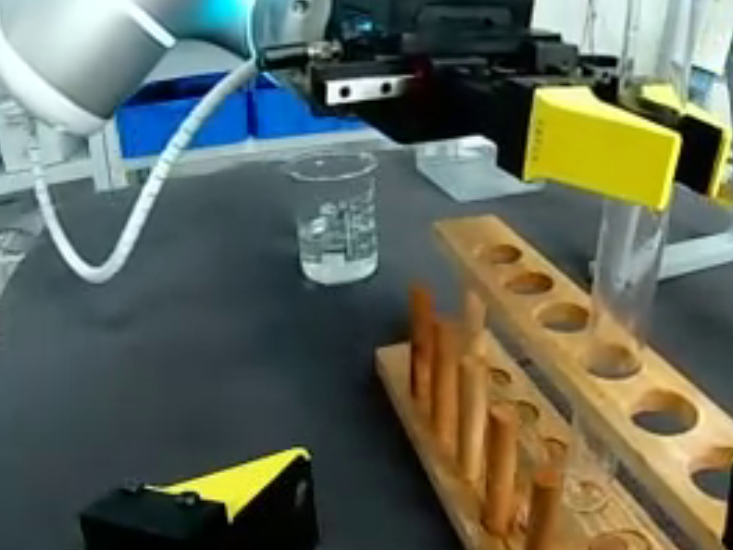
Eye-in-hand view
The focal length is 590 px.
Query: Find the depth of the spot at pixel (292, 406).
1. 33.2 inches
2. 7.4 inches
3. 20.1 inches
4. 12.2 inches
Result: 4
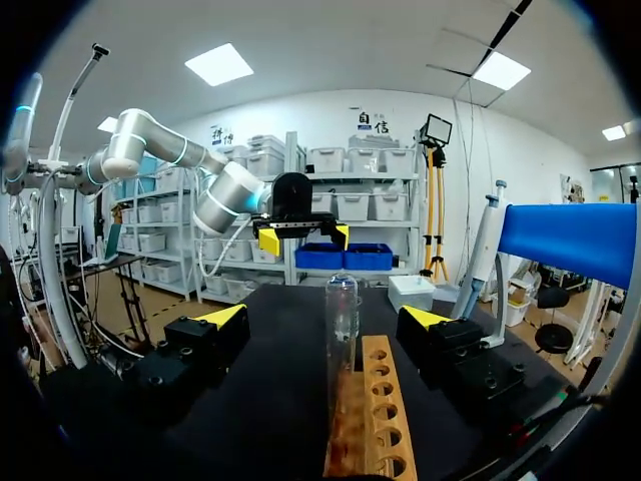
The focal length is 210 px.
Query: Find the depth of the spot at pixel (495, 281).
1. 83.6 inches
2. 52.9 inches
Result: 1
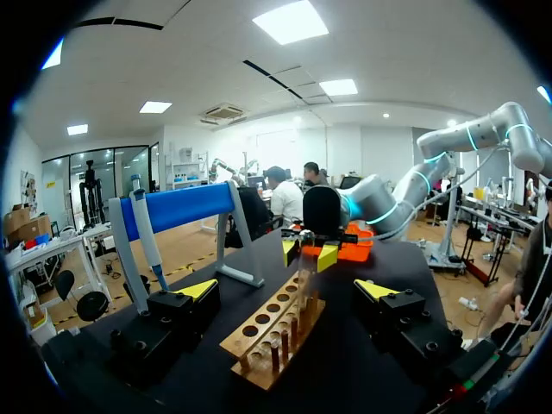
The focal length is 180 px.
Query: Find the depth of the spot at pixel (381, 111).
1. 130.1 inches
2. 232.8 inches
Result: 1
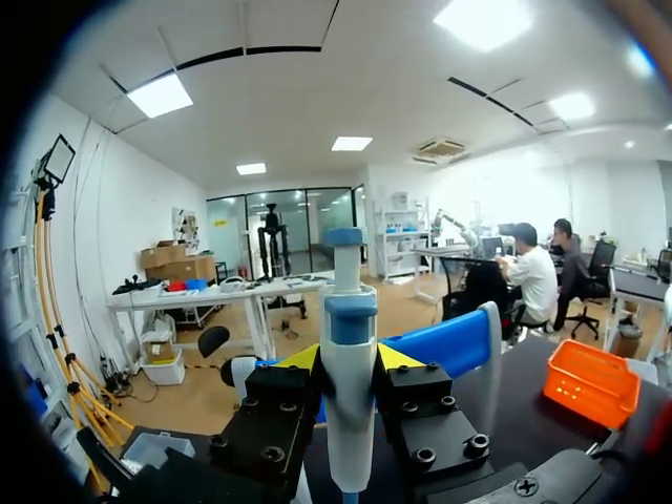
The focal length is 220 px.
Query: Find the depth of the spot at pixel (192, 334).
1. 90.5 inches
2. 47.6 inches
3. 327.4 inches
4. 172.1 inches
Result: 1
